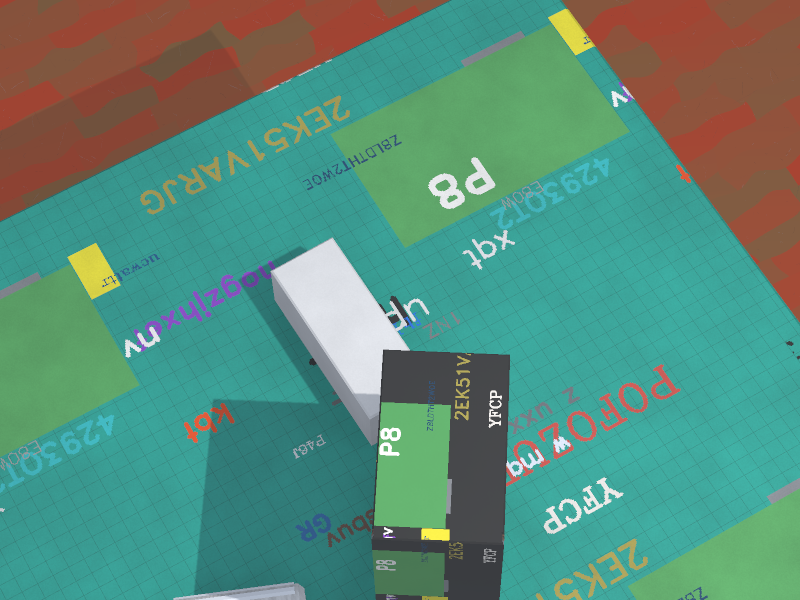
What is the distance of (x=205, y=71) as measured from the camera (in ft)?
6.98

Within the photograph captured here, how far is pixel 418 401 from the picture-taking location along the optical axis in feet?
3.37

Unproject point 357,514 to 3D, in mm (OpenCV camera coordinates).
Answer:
(-23, 116, 1179)

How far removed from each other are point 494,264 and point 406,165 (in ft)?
0.27

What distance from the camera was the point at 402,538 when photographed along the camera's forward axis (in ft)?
3.27

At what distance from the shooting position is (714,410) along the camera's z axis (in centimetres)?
120.3

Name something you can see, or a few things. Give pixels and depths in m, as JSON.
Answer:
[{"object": "box", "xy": [440, 476], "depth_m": 1.009}]

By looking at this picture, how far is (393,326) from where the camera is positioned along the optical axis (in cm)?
118.7

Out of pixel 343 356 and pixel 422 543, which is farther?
pixel 343 356

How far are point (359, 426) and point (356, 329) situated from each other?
0.06 m

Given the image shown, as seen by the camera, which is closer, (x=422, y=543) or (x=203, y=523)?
(x=422, y=543)

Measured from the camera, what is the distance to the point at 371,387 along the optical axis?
1.17m

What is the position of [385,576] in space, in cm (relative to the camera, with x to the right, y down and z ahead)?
(-0.7, 13.2, 104.1)

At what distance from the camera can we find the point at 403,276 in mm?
1243

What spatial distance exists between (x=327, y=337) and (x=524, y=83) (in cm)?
22.1

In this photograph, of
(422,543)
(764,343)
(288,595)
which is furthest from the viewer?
(764,343)

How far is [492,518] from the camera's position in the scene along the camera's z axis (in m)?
1.00

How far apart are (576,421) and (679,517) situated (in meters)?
0.08
